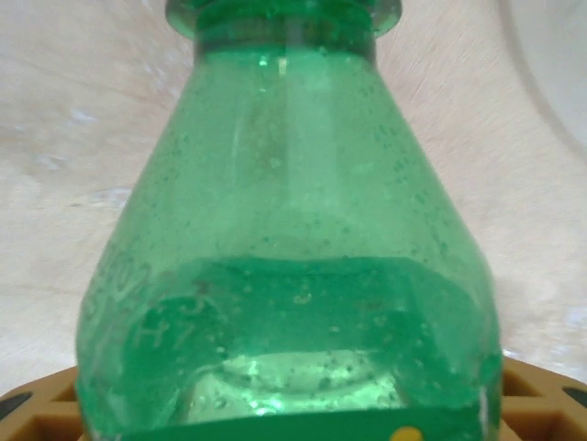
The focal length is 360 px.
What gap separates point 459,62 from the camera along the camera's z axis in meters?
0.153

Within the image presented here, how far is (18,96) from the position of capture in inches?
5.86

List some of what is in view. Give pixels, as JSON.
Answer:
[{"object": "green bottle", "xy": [284, 276]}]

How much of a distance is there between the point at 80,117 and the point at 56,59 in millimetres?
25

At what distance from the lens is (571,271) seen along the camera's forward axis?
0.167 meters

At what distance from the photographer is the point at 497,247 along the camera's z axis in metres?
0.164

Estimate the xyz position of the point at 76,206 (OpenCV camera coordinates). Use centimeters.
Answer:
(-9.3, -0.5, 15.6)

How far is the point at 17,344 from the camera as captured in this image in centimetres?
16.3

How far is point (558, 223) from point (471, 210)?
4.2cm

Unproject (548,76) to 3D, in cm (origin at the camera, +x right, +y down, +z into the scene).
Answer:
(10.5, -5.7, 14.3)

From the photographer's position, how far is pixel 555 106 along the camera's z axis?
14.9 cm

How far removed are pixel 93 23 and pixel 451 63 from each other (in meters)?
0.152

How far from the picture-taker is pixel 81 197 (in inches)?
6.11

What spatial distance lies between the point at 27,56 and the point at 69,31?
0.066 feet

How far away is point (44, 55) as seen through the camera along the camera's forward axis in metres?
0.147
